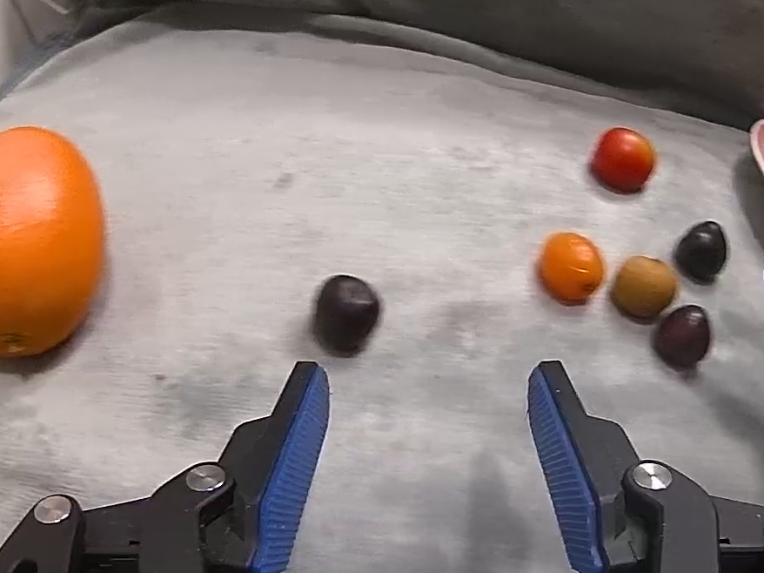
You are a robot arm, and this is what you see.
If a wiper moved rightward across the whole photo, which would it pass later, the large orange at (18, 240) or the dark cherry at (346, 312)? The dark cherry
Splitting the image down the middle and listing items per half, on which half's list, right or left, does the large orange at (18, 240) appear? Left
